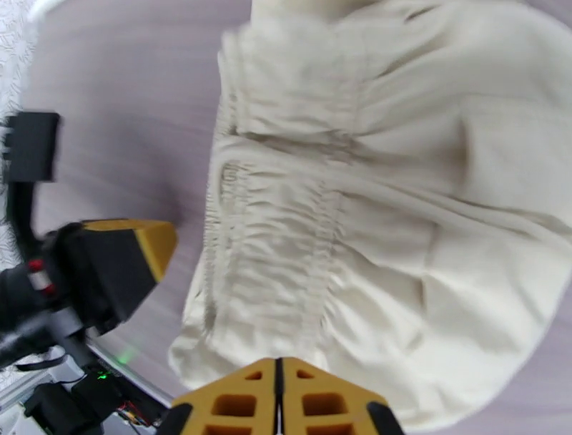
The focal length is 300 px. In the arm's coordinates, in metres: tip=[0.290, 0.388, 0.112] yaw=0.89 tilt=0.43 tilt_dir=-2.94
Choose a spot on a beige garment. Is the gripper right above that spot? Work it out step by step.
Beige garment: pixel (388, 232)
Where the gripper would land: (335, 285)
Error right in the image ≈ 0.026 m
Error up in the image ≈ 0.030 m
Image right, in the arm's axes = (cos(yaw), sin(yaw)) = (cos(0.89), sin(0.89)) = (0.629, 0.777)
Image up, in the arm's axes = (-sin(yaw), cos(yaw)) = (-0.777, 0.629)
Move = error right * image right + error up * image up = 0.026 * (0.629, 0.777) + 0.030 * (-0.777, 0.629) = (-0.007, 0.039) m
New position = tip + move = (0.290, 0.388) + (-0.007, 0.039) = (0.283, 0.427) m
Distance to move = sqrt((-0.007)^2 + 0.039^2) = 0.040 m
Lined up (within 0.02 m)? 0.040 >= 0.02, so no
